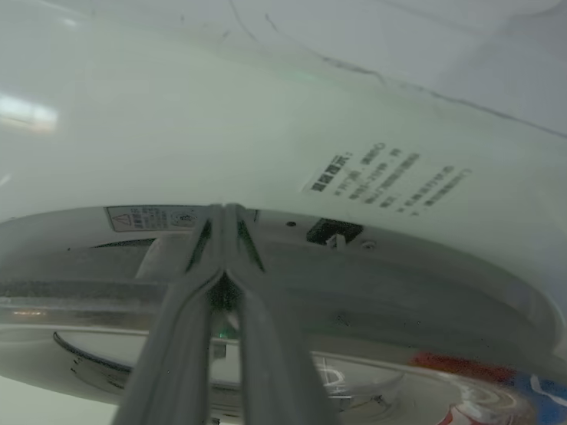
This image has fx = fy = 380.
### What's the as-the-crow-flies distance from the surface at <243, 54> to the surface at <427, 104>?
About 5.9 cm

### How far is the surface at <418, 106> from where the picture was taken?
About 12.2 cm

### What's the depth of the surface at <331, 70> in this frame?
About 11.5 cm

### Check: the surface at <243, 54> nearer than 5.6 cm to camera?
No

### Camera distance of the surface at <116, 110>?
About 11.1 cm

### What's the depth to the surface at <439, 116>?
About 12.5 cm

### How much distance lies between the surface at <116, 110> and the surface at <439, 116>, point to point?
About 10.0 cm

